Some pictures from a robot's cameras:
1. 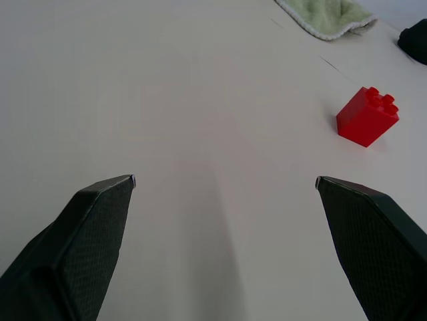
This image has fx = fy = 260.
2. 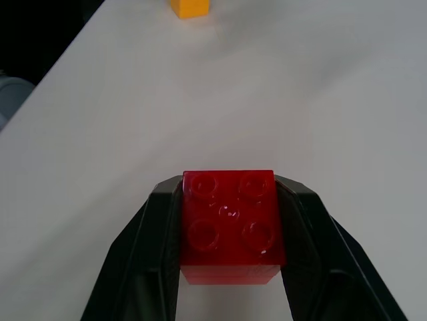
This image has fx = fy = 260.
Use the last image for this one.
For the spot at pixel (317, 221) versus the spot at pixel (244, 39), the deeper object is the spot at pixel (244, 39).
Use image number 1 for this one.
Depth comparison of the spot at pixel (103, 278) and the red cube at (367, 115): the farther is the red cube at (367, 115).
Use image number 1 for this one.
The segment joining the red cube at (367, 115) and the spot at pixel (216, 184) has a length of 16 cm.
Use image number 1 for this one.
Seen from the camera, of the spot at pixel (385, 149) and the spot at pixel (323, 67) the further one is the spot at pixel (323, 67).
